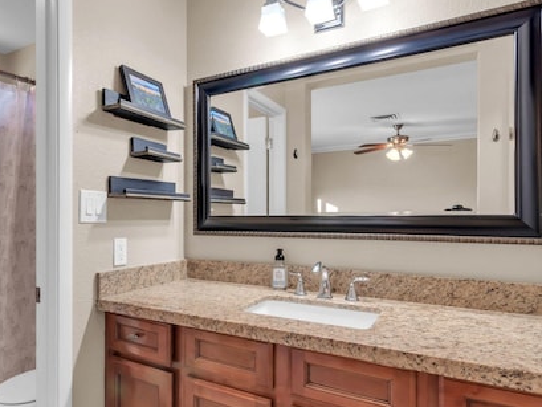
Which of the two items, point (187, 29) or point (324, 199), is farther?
point (187, 29)

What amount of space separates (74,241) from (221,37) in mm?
1257

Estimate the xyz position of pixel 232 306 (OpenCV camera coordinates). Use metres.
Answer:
(-0.15, 0.38, 1.38)

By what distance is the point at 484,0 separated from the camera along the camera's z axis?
147 cm

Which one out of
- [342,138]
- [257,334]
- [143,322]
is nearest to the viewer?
[257,334]

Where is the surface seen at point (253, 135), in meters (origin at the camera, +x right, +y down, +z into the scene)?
(-0.10, -0.33, 1.89)

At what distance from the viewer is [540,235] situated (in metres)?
1.37

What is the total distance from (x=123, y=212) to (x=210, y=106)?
2.39ft

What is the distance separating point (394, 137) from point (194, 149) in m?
0.97

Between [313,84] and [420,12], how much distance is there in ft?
1.55

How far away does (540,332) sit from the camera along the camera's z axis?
1167 millimetres

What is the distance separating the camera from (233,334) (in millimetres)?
1178

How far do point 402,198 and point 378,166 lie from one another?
0.52 feet

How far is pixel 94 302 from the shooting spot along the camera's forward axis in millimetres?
1447

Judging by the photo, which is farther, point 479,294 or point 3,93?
point 3,93

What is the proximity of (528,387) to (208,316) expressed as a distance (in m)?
0.84

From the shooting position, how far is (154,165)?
179cm

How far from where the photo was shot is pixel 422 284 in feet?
4.94

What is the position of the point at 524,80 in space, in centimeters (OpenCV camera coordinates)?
(84, -41, 140)

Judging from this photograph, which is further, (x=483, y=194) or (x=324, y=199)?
(x=324, y=199)

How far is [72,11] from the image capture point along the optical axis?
1405mm

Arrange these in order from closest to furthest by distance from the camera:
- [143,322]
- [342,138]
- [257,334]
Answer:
1. [257,334]
2. [143,322]
3. [342,138]

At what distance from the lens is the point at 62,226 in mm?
1312
